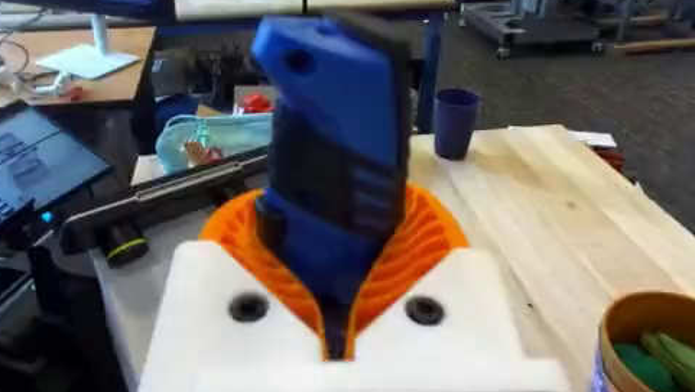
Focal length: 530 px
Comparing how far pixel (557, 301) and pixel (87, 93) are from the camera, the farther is pixel (87, 93).
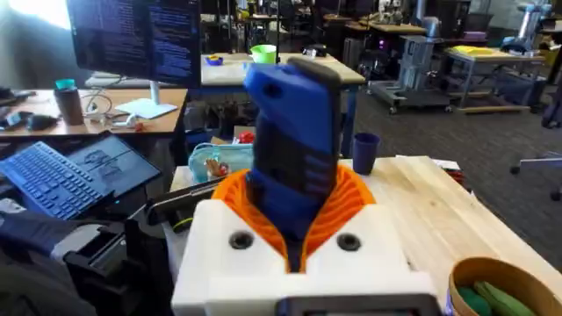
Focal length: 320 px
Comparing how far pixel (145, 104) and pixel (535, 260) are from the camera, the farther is pixel (145, 104).
